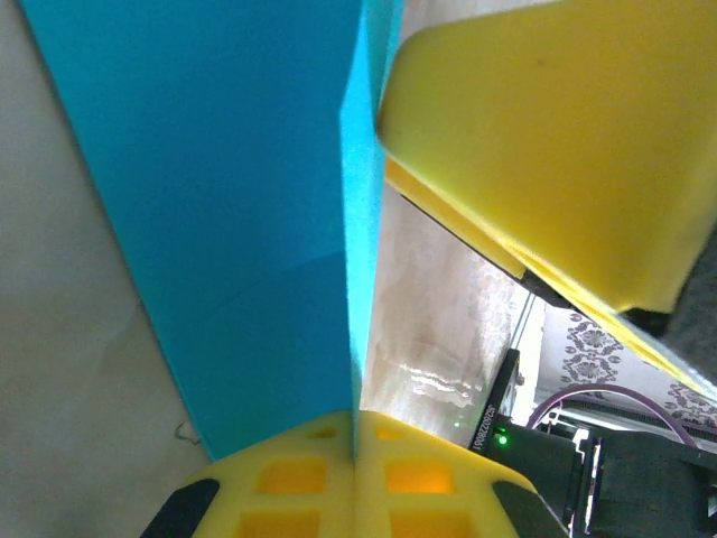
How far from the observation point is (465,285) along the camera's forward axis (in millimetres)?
235

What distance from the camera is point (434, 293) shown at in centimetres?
19.2

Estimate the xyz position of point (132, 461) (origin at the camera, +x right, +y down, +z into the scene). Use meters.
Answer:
(-0.036, 0.031, 0.072)

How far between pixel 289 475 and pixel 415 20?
13.0 centimetres

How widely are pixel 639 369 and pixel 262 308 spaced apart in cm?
67.1

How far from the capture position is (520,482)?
64 mm

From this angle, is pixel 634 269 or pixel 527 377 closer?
pixel 634 269

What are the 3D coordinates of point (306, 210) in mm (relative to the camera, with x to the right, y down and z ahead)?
(-7, -10, 72)

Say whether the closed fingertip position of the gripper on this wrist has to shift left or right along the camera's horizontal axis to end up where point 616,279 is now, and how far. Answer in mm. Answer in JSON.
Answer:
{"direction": "right", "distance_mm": 26}

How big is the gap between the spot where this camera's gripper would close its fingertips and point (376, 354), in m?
0.057

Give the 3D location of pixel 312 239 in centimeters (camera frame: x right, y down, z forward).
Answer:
(-0.7, -0.6, 7.5)

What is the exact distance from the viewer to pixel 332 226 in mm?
75

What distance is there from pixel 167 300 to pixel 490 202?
0.050 metres

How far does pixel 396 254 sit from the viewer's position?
15.0 cm

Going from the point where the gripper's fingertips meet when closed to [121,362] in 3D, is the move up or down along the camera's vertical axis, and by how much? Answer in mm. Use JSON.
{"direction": "up", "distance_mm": 20}

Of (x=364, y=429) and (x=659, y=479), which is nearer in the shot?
(x=364, y=429)

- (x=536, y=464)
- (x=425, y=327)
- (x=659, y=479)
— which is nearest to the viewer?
(x=425, y=327)

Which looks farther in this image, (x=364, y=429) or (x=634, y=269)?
(x=364, y=429)

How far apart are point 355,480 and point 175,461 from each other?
0.036 meters

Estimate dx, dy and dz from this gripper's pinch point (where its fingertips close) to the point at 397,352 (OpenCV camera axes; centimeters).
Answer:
(1.6, -0.4, 7.2)

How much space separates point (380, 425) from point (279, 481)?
21mm

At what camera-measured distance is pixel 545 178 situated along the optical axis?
0.151ft

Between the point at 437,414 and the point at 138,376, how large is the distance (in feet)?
0.610

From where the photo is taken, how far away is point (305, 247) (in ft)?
0.247

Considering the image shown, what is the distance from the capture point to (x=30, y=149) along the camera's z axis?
53 mm

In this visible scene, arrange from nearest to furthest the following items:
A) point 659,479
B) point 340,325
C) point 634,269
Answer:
point 634,269 → point 340,325 → point 659,479

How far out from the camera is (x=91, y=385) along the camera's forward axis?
0.210ft
